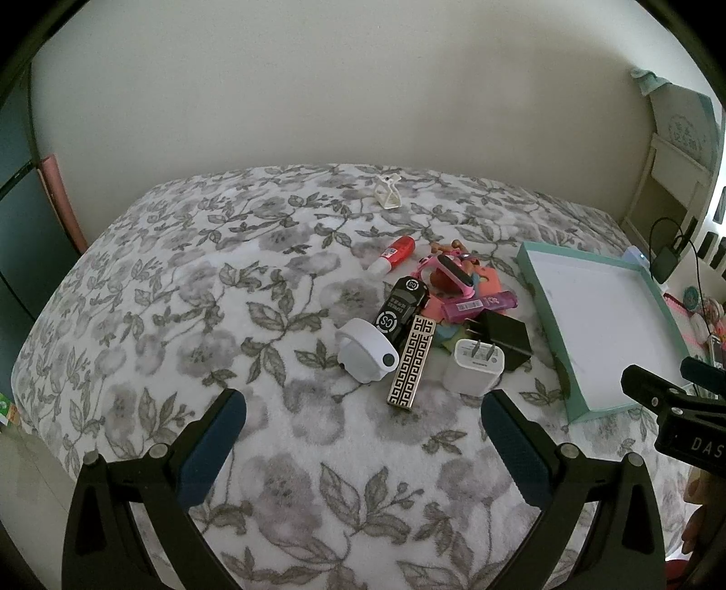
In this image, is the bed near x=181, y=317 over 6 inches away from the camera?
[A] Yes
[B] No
A
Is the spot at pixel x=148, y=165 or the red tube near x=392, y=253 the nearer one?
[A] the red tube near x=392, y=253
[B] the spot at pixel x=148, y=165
A
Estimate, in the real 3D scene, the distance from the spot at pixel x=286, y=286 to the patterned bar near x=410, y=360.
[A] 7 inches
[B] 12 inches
A
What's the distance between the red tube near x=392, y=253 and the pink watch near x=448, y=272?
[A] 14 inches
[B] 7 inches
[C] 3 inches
C
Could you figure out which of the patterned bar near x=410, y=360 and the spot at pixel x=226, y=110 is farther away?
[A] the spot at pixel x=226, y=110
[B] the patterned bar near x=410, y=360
A
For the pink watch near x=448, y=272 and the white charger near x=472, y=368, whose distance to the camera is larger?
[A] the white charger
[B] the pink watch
B
